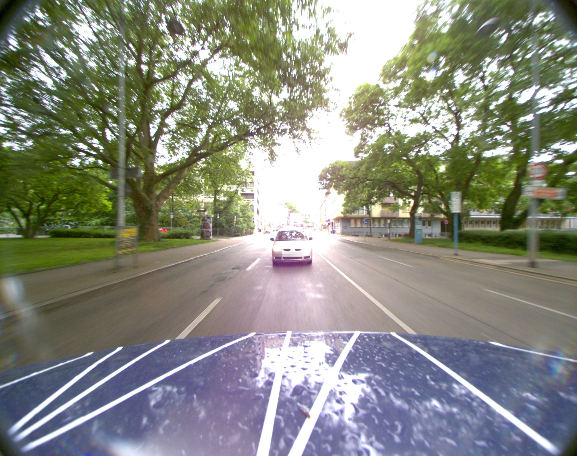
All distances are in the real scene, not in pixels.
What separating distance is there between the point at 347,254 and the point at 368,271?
4712 millimetres

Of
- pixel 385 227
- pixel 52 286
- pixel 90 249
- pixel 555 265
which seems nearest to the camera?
pixel 52 286

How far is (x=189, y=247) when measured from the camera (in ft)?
51.8

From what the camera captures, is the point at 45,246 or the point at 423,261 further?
the point at 45,246

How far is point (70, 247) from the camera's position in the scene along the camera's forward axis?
12.9 meters

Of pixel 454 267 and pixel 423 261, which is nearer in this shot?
pixel 454 267

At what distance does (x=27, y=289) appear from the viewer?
5.20 m

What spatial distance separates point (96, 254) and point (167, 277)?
19.3 ft

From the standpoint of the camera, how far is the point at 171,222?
120ft

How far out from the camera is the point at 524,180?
8890 millimetres

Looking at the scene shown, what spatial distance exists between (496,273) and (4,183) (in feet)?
89.9

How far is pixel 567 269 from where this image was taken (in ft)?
24.6

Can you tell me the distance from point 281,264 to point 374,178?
24.2m

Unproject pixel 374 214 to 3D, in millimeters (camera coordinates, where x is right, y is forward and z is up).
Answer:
(17503, 41837, 3151)

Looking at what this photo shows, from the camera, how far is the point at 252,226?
4697cm

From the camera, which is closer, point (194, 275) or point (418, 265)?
point (194, 275)

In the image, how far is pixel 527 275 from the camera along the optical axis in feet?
22.8

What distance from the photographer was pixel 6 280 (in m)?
5.75

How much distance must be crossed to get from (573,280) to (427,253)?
693cm

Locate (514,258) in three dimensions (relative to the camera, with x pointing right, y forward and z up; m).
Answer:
(11.12, 10.04, -1.40)

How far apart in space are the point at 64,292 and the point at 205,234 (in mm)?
16940

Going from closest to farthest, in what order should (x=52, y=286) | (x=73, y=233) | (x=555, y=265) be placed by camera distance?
(x=52, y=286) → (x=555, y=265) → (x=73, y=233)

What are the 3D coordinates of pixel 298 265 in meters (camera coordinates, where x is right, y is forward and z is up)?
(0.37, 8.71, -1.51)
